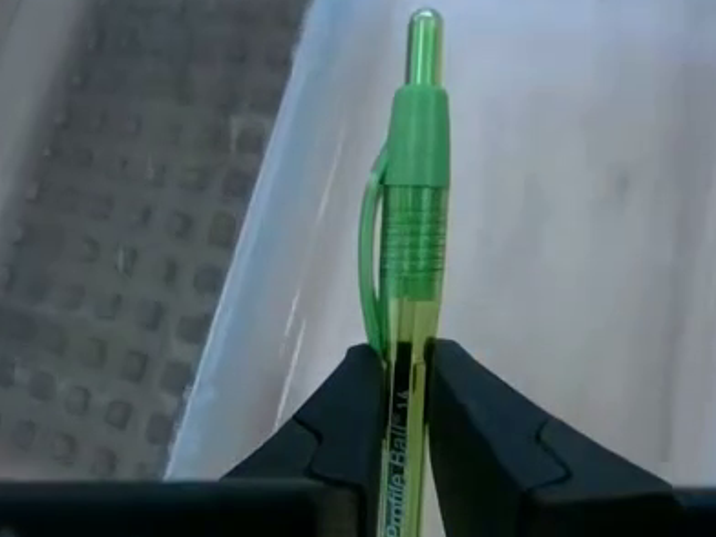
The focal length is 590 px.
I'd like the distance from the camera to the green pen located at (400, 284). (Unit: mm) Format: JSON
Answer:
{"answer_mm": 103}
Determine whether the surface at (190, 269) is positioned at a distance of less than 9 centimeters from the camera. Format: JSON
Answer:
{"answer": false}
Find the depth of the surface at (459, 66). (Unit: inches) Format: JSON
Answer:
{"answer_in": 7.7}
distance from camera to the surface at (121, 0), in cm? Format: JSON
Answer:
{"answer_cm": 24.1}
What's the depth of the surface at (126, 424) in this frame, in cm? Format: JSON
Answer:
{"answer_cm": 19.1}
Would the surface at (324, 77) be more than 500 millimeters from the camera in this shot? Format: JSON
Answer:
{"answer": false}
